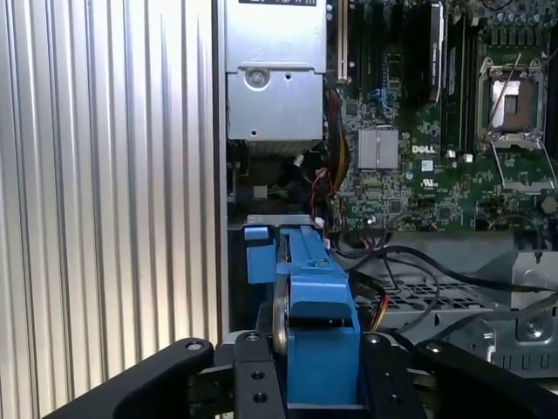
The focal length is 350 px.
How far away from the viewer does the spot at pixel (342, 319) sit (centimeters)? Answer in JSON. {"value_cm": 11}
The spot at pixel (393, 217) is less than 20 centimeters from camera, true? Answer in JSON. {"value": false}
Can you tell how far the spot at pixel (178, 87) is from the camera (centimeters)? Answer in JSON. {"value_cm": 38}
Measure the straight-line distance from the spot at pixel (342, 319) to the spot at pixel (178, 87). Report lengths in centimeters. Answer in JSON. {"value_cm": 35}
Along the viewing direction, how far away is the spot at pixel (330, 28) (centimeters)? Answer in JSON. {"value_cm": 36}
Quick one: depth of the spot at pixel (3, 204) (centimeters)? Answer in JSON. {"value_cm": 38}
